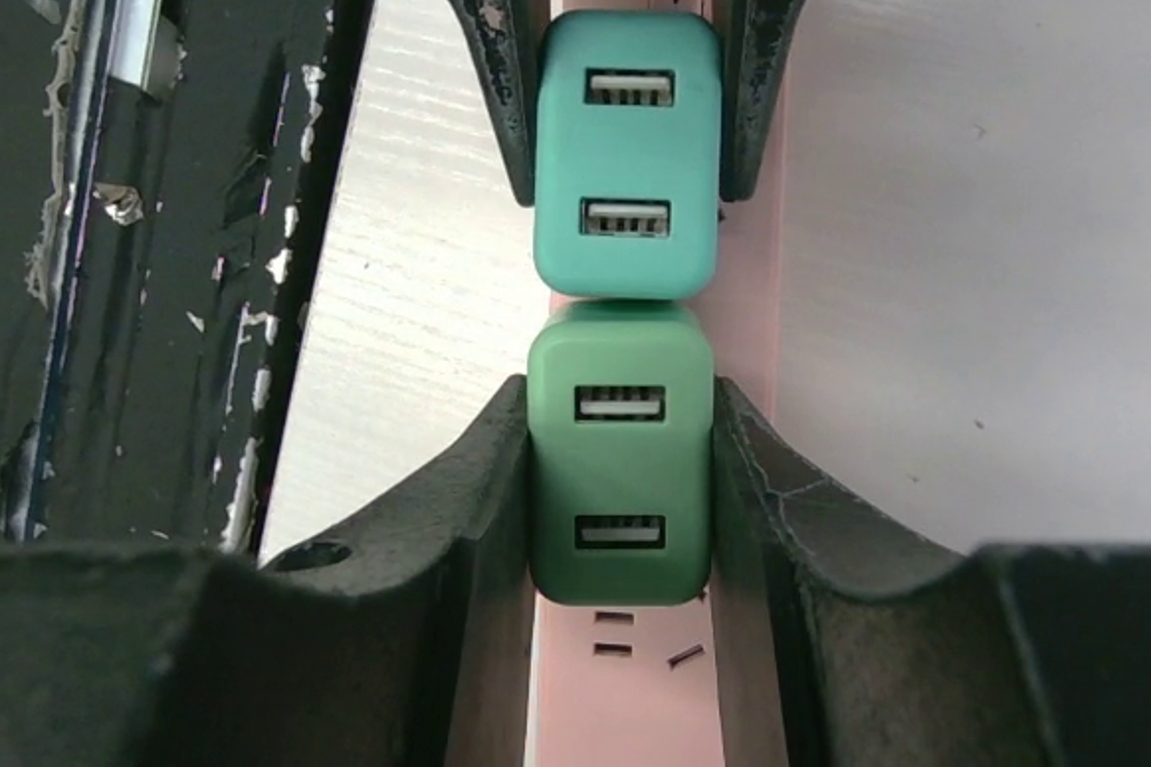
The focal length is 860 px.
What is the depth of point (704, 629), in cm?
16.0
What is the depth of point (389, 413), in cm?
22.7
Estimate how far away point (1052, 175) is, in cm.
20.0
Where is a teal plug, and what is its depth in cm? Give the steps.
Position in the image: (632, 88)
Endpoints: (624, 296), (631, 12)
Size in pixels = √((631 − 624)² + (296 − 12)²) = 284 px
Physical size ≈ 3.9 cm
Depth = focal length × physical size / size in pixels = 860 × 3.9 / 284 = 11.8 cm
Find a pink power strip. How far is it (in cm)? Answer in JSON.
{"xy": [627, 672], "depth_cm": 16.1}
